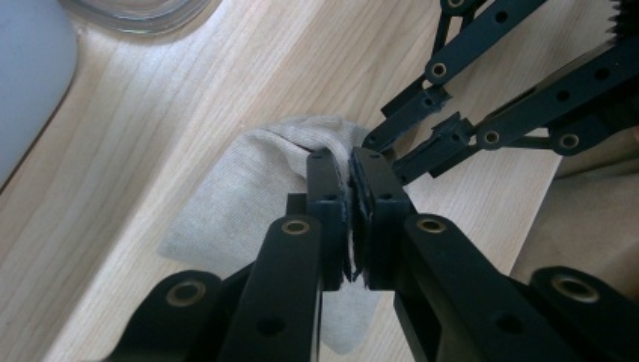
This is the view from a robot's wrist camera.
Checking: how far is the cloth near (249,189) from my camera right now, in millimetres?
Around 139 millimetres.
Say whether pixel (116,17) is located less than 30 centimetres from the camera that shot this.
yes
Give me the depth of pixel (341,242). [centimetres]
Somewhere near 8.5 centimetres.
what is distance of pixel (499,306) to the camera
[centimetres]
It's roughly 5.3 centimetres from the lens.
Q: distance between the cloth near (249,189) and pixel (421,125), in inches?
About 3.6 inches apart.
